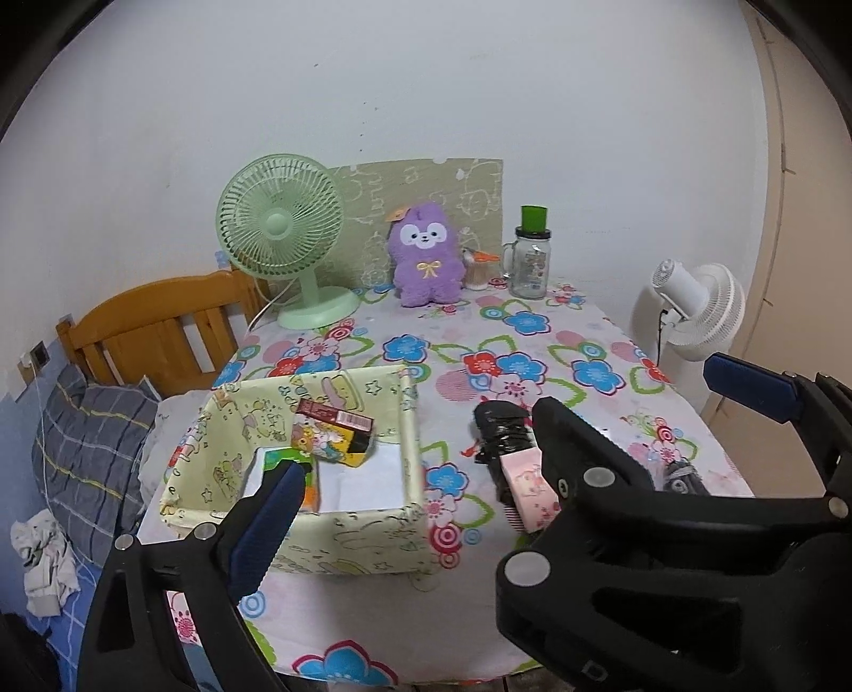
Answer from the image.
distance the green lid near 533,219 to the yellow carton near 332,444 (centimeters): 52.5
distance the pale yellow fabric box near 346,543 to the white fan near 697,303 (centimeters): 89.9
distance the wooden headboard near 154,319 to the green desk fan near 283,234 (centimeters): 58.6
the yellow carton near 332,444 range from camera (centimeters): 29.0
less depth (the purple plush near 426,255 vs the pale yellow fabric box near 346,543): pale yellow fabric box
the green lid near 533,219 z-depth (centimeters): 55.0
